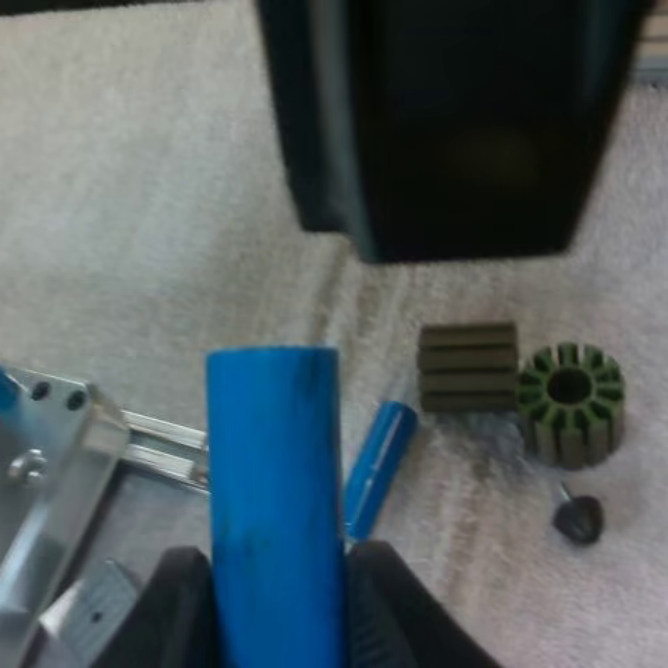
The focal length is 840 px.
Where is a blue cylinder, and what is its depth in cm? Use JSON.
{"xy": [273, 397], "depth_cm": 9.2}
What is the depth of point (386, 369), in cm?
41.3
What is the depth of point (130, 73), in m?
0.603
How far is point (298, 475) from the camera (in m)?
0.091
